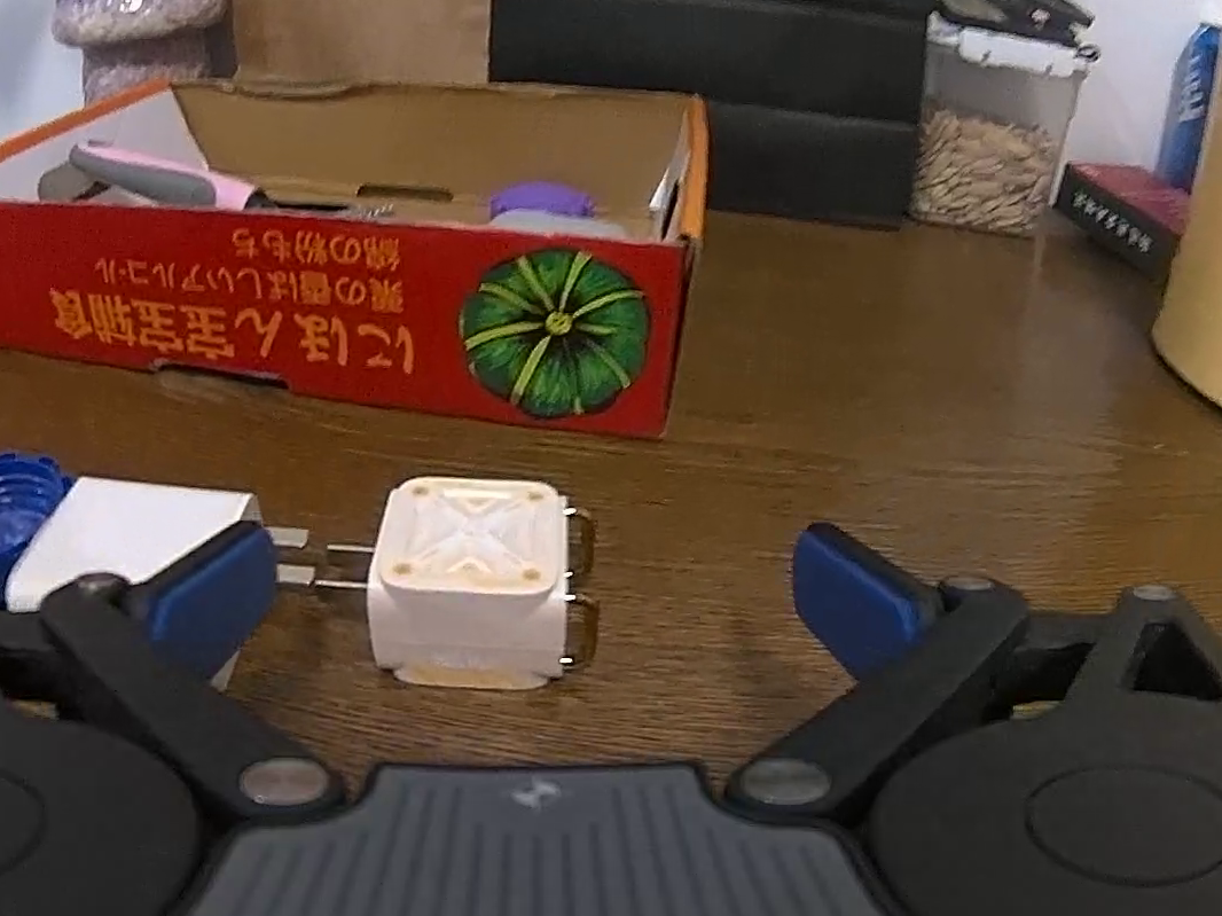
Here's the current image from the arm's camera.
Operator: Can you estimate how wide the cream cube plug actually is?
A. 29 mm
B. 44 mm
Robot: B
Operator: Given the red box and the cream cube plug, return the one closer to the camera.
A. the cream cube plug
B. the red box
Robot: A
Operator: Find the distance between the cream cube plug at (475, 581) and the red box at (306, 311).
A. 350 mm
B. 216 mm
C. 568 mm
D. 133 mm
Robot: D
